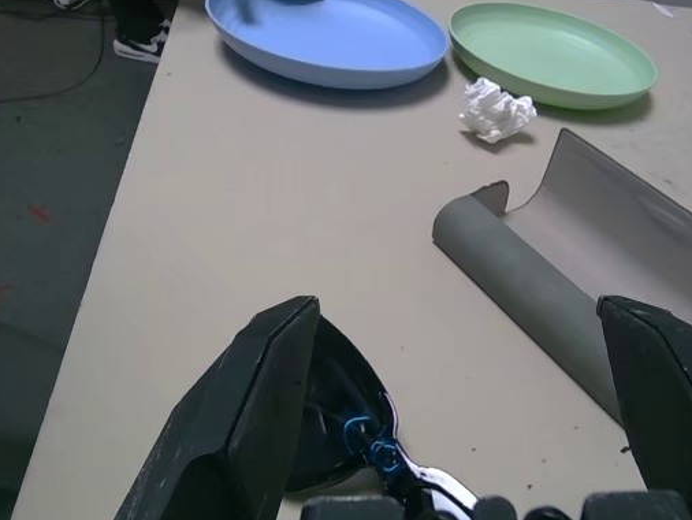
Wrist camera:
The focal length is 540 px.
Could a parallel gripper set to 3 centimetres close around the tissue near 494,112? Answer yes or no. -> no
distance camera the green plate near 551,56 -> ~50.0 centimetres
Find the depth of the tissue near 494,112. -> ~36.4 centimetres
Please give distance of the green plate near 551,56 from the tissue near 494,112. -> ~18.0 centimetres
